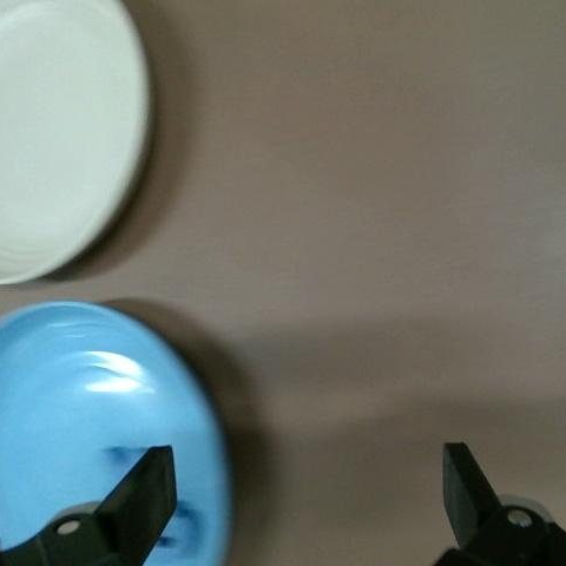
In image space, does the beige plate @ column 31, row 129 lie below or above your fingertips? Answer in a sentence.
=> The beige plate @ column 31, row 129 appears above the fingertips in the image.
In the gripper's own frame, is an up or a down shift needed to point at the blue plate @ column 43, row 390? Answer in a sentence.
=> In the end effector's frame, pointing straight at the blue plate @ column 43, row 390 requires the gripper to move down.
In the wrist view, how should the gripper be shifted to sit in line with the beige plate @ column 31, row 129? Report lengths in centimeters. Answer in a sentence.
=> Correction is 19 centimeters to the left and 15 centimeters up.
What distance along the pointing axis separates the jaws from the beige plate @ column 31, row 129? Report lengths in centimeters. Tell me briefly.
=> The beige plate @ column 31, row 129: 16 centimeters.
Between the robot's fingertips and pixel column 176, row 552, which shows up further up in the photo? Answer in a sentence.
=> In the photo, the robot's fingertips appear further up.
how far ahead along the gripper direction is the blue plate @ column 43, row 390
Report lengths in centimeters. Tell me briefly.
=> 12 centimeters along the approach axis.
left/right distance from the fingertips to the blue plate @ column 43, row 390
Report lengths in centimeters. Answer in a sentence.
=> It's 17 centimeters to the left.
